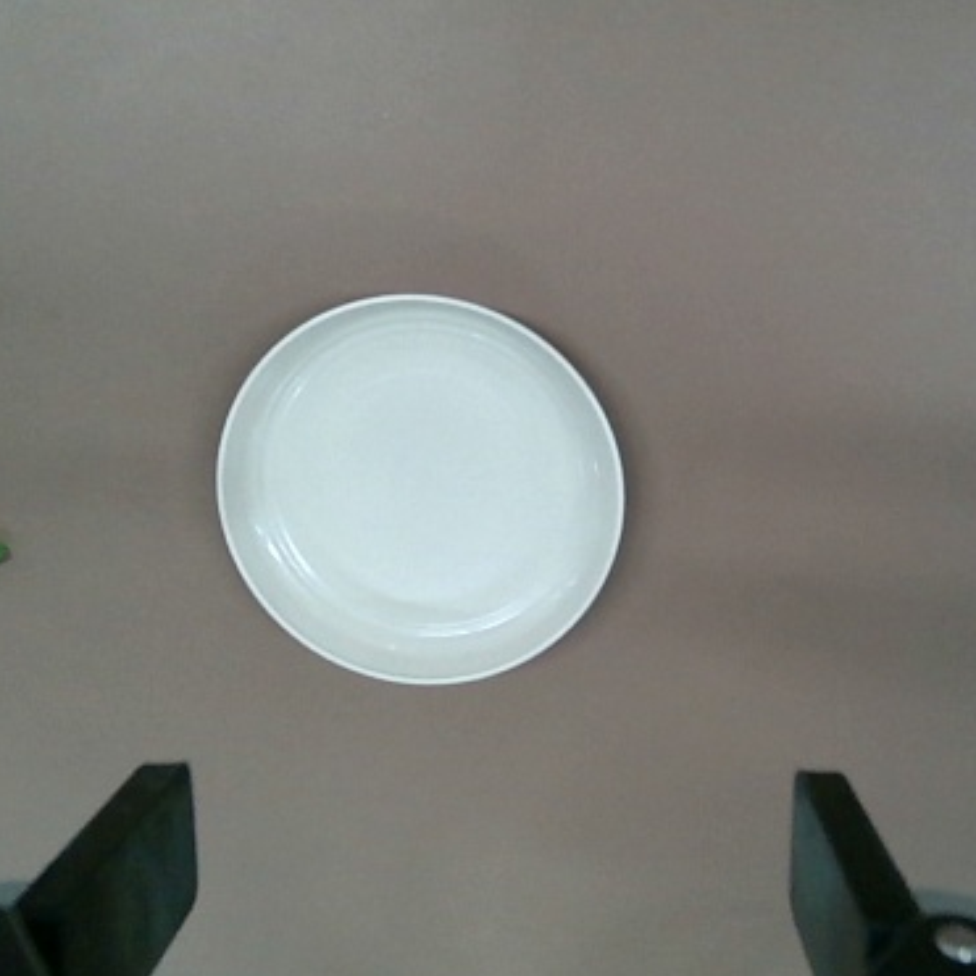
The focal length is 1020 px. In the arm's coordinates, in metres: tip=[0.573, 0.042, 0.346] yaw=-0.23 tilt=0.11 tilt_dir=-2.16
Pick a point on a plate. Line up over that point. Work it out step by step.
Plate: pixel (419, 464)
Going straight down, the gripper lands at: (565, 398)
Error right in the picture ≈ -0.075 m
Error up in the picture ≈ -0.036 m
Picture right, in the arm's axes = (cos(yaw), sin(yaw)) = (cos(-0.23), sin(-0.23)) = (0.974, -0.228)
Picture up, in the arm's axes = (-sin(yaw), cos(yaw)) = (0.228, 0.974)
Move = error right × picture right + error up × picture up = -0.075 × (0.974, -0.228) + (-0.036) × (0.228, 0.974) = (-0.081, -0.018) m
Target = tip + move = (0.573, 0.042) + (-0.081, -0.018) = (0.492, 0.024) m
Distance to move = √((-0.081)² + (-0.018)²) = 0.083 m
Lined up to begin with (within 0.02 m)? 0.083 ≥ 0.02, so no
